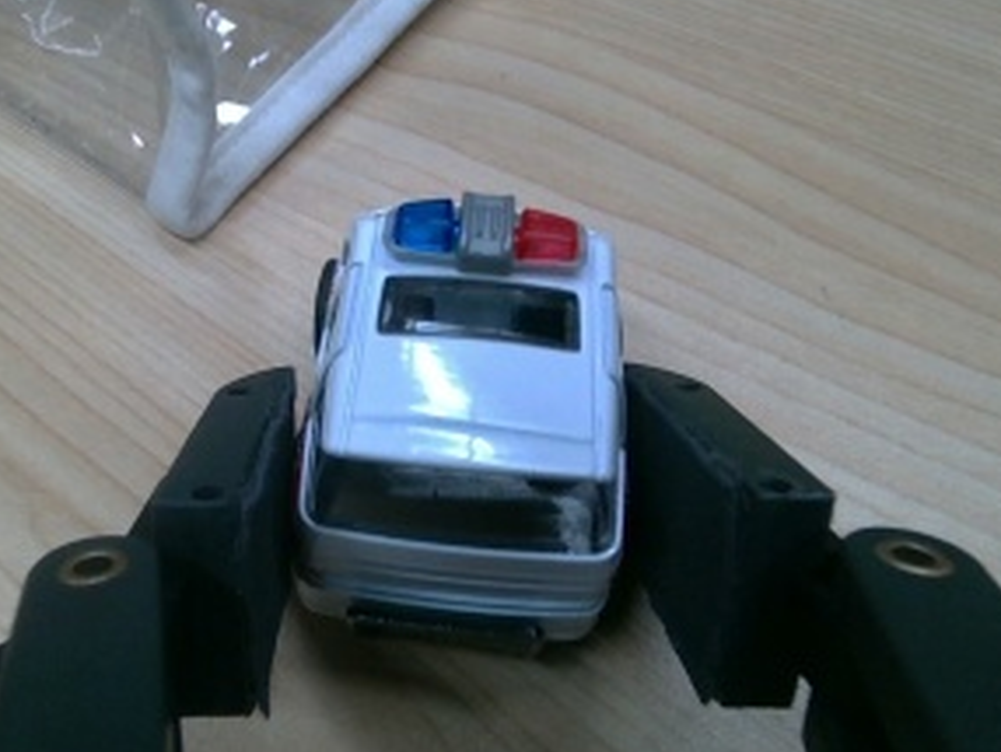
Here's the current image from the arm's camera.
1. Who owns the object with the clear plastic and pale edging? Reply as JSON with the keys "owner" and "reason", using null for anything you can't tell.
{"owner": null, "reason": "The photo doesn't show who owns it."}
2. How far should the jaws open to grab the white toy police car @ column 467, row 327?
3.3 cm
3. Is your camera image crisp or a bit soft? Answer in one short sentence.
The image is a bit soft and grainy, with little fine detail.
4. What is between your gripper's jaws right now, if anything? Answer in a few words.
A white toy police car
